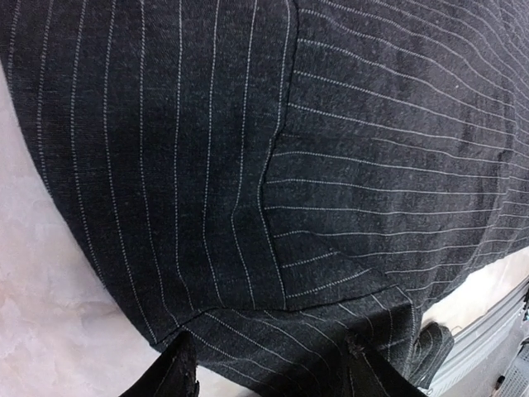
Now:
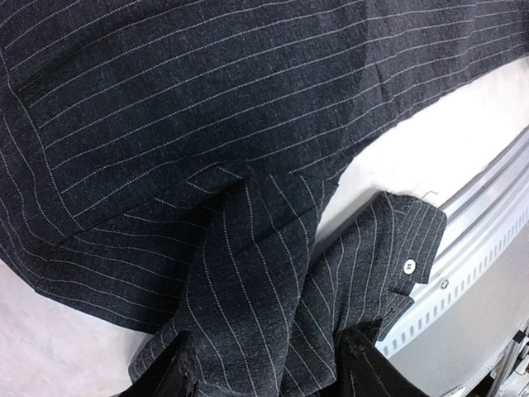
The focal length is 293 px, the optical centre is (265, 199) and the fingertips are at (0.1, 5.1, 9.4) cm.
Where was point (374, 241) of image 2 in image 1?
[423, 359]
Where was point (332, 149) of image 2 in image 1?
[436, 294]
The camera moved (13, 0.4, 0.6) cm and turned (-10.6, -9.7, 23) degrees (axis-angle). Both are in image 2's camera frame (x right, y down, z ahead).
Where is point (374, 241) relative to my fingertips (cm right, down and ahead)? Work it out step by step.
Same point in image 1: (423, 359)
Lens distortion: too large to triangulate
Estimated depth: about 16.5 cm
Right of the camera: about 6.5 cm
Down from the camera: about 2.6 cm
From the fingertips = (right, down, depth) - fingertips = (6.5, 2.6, 16.5) - (0.1, 5.1, 9.4) = (6.4, -2.5, 7.1) cm
Would closing now pinch that exact spot? no
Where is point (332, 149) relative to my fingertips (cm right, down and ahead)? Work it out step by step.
Same point in image 1: (436, 294)
Lens distortion: too large to triangulate
Estimated depth: about 14.4 cm
Right of the camera = (x - centre x) * depth / focal length = (332 - 265) * 14.4 / 293 = 3.3 cm
Down from the camera = (y - centre y) * depth / focal length = (149 - 199) * 14.4 / 293 = -2.5 cm
From the fingertips = (right, down, depth) - fingertips = (3.3, -2.5, 14.4) - (0.1, 5.1, 9.4) = (3.2, -7.6, 5.0) cm
Would closing now pinch that exact spot? no
